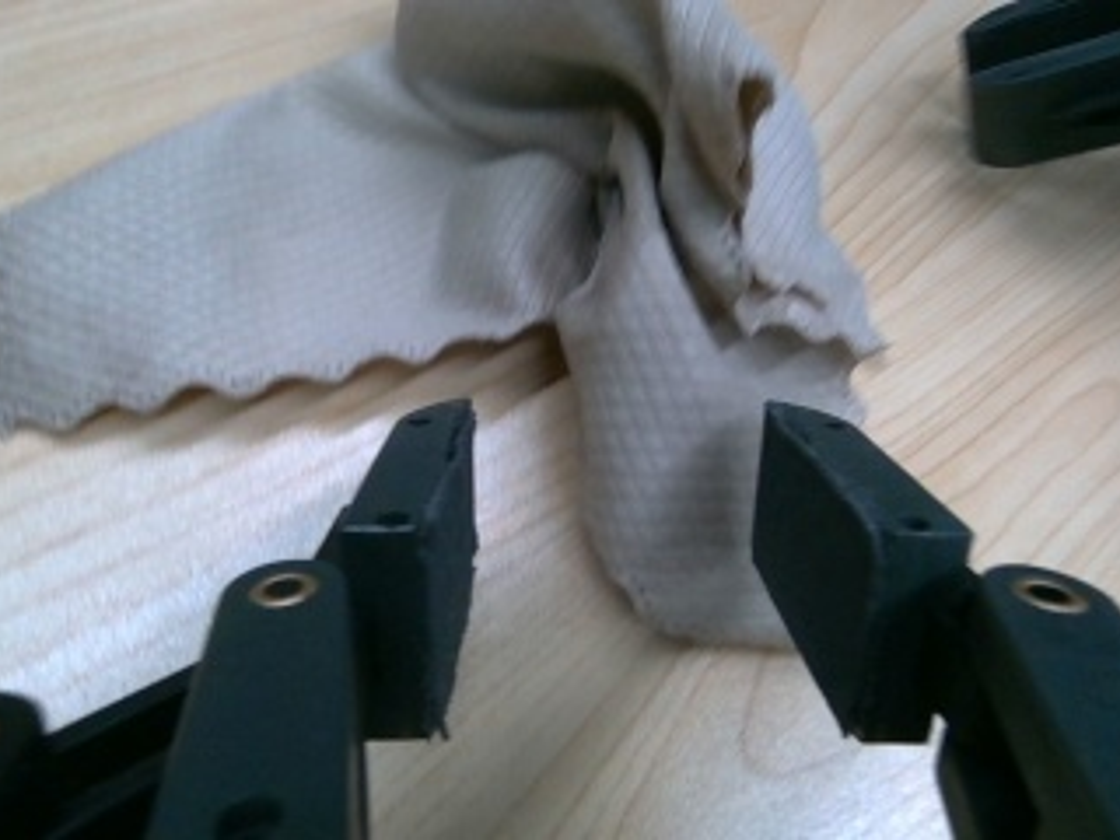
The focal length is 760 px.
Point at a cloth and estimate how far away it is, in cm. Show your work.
Location: (502, 264)
Edge pixels: (138, 149), (852, 365)
Size in pixels = √((852 − 138)² + (365 − 149)²) = 746 px
True size ≈ 14.4 cm
Depth = focal length × true size / size in pixels = 760 × 14.4 / 746 = 14.7 cm
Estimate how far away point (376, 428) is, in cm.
12.8
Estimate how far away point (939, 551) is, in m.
0.069
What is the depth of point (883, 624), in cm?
7.1
